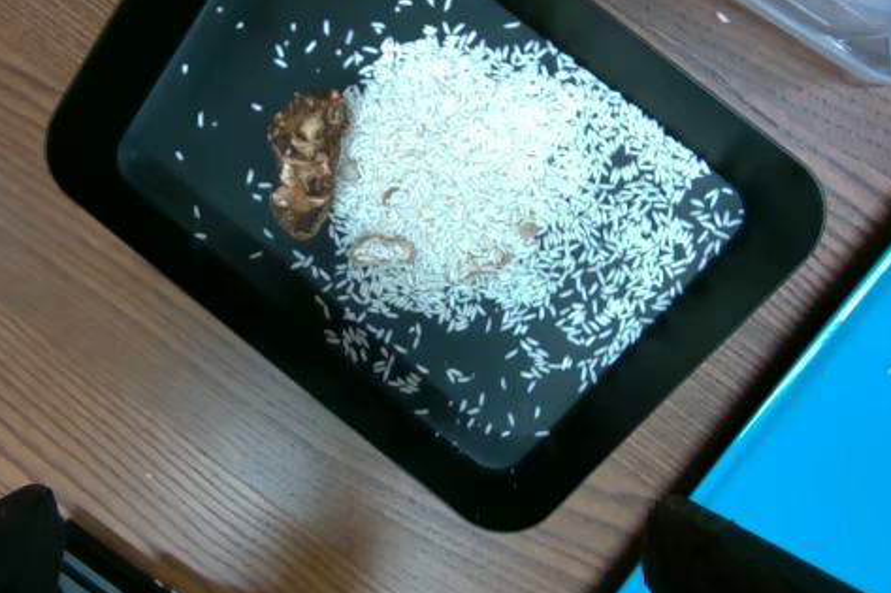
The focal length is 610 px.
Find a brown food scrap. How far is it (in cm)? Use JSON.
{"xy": [309, 123], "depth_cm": 25.3}
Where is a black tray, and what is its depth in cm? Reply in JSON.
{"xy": [502, 482], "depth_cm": 28.7}
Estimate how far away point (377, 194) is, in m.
0.276
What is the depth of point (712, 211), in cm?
25.4
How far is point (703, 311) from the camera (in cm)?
25.1
